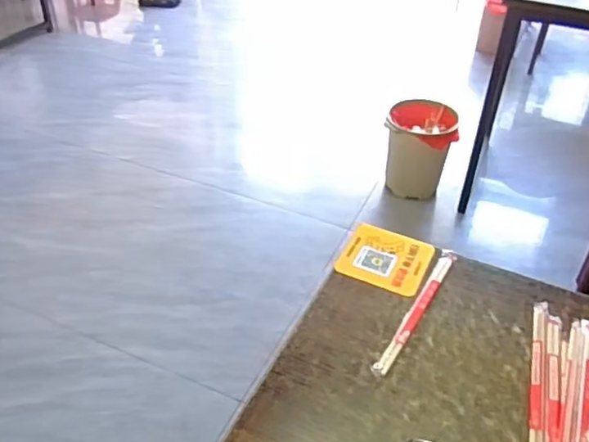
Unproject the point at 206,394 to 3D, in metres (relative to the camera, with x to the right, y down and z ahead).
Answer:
(-0.218, 0.429, 1.447)

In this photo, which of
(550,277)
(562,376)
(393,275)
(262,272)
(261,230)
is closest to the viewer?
(562,376)

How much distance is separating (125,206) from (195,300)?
2.105ft

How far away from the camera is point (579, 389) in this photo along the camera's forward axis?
0.56m

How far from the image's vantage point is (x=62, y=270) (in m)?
1.83

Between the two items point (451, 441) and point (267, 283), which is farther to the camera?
point (267, 283)

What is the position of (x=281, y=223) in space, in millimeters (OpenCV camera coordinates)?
(-50, 11, 2142)

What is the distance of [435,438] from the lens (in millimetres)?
524

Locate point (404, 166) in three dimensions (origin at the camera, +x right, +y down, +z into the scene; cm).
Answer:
(40.2, -19.9, 212.9)

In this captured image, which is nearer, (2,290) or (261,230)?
(2,290)

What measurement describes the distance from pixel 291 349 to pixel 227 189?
1.78 meters

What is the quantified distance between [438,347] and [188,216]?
1644mm

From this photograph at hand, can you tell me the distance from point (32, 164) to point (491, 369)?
2184 millimetres

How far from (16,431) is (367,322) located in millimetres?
1085

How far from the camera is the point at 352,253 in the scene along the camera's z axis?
719 millimetres

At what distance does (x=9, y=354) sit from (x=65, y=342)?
0.472 ft

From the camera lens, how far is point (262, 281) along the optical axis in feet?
6.08

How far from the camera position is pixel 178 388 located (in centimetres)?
146.1

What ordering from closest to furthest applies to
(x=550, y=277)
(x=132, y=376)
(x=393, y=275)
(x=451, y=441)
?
(x=451, y=441) → (x=393, y=275) → (x=132, y=376) → (x=550, y=277)

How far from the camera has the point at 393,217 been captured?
220.2cm

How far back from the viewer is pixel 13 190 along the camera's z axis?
2.13 metres

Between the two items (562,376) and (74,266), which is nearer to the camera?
(562,376)

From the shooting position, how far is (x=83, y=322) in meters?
1.65
